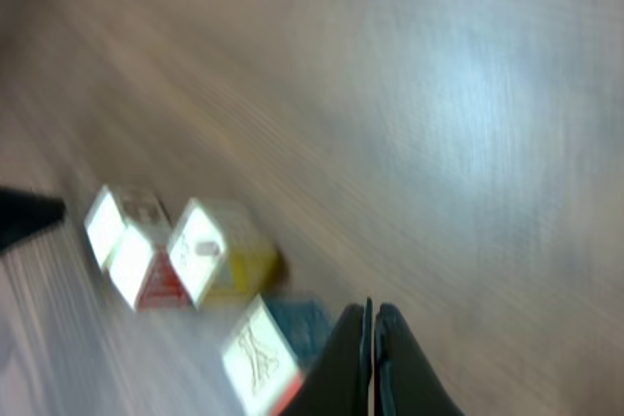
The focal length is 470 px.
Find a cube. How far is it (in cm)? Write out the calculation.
Pixel: (224, 256)
Endpoints: (182, 279), (252, 224)
Apparent size = √((252 − 182)² + (279 − 224)²) = 89 px
Real size ≈ 3.7 cm
Depth = focal length × real size ÷ apparent size = 470 × 3.7 ÷ 89 = 19.5 cm
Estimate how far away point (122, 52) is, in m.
0.34
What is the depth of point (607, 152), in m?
0.14
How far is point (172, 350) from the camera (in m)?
0.24
